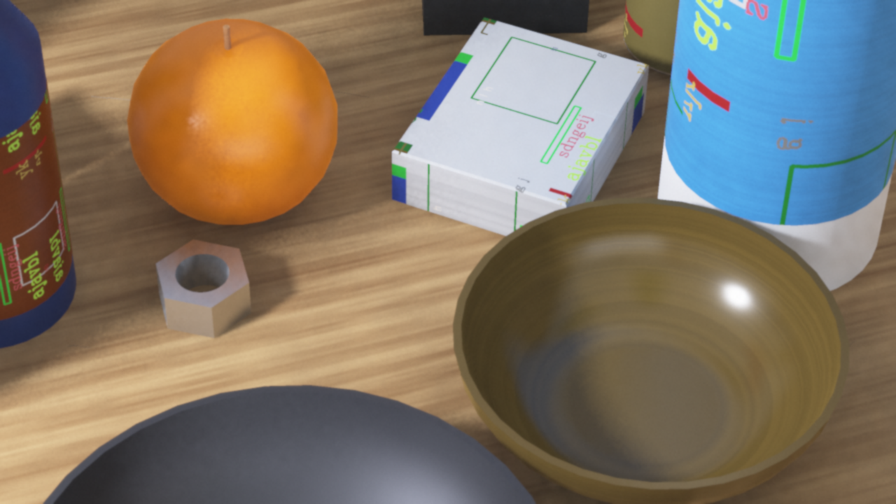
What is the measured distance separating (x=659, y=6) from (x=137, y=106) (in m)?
0.223

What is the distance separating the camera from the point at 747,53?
30.53 inches

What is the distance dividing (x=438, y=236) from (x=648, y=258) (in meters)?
0.088

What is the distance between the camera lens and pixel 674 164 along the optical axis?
844 millimetres

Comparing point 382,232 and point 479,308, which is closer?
point 479,308

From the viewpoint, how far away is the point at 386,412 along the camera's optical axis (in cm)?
75.8

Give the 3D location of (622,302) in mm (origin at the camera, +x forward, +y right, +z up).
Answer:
(838, 66, -19)

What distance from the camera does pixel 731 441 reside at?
2.616 feet

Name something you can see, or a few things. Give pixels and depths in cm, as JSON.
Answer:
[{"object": "bowl", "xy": [649, 351], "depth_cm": 82.8}]

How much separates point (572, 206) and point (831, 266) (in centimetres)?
10.3

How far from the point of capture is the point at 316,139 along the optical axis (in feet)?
2.768

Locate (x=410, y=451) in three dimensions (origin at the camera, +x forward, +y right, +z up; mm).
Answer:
(759, -13, -68)

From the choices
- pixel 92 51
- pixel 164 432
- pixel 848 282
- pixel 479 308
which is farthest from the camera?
pixel 92 51

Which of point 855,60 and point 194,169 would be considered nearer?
point 855,60

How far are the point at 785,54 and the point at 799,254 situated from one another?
0.098 meters

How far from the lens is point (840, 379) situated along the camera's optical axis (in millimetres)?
769

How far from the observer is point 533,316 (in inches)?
32.52

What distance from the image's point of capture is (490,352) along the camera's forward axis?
806mm
